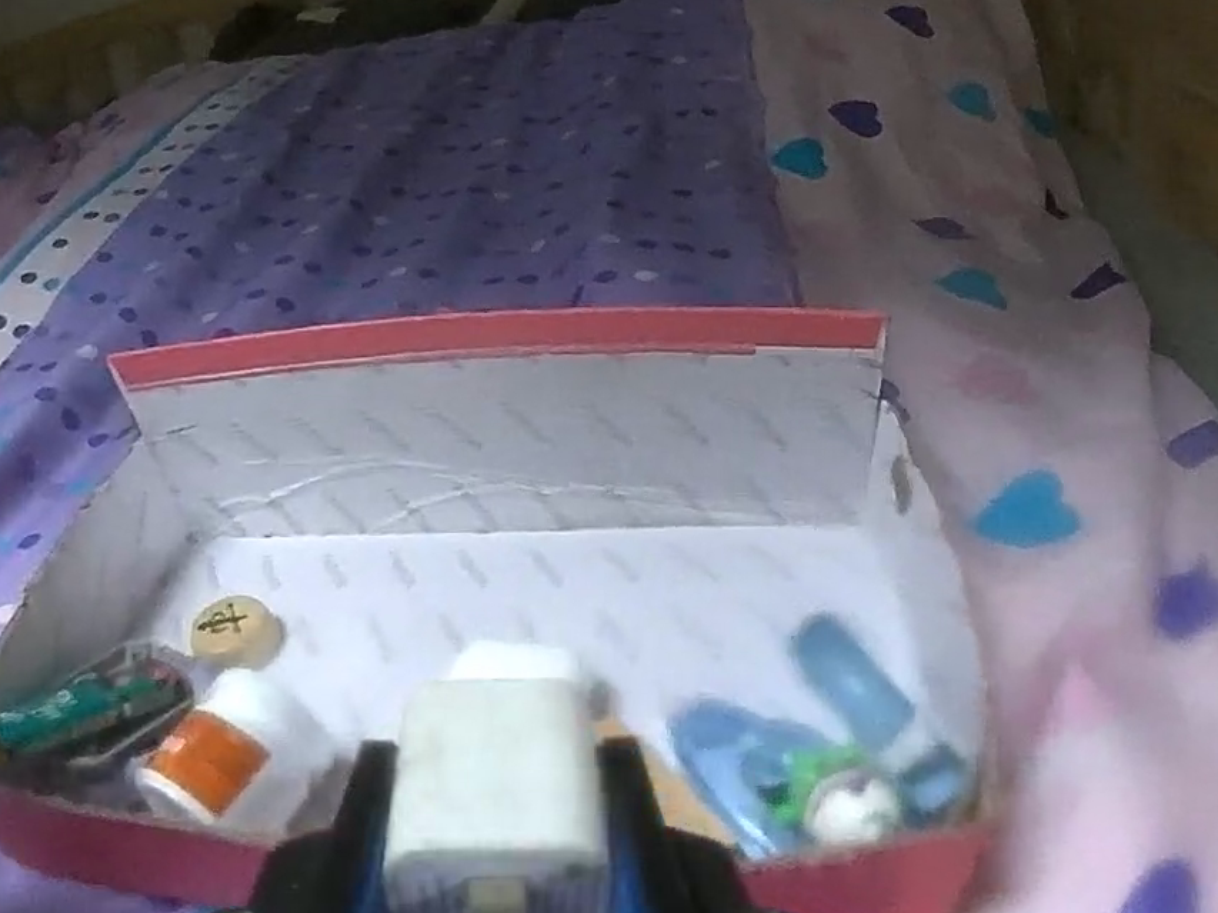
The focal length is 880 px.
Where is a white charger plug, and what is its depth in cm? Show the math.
Position in the image: (499, 782)
Edges: (383, 846), (610, 846)
Size in pixels = 610 − 383 = 227 px
True size ≈ 2.6 cm
Distance = focal length × true size ÷ size in pixels = 880 × 2.6 ÷ 227 = 10.1 cm
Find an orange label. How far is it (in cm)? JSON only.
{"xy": [220, 746], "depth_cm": 21.7}
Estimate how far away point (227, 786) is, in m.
0.211
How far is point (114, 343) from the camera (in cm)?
45.7
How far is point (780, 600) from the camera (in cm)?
28.2
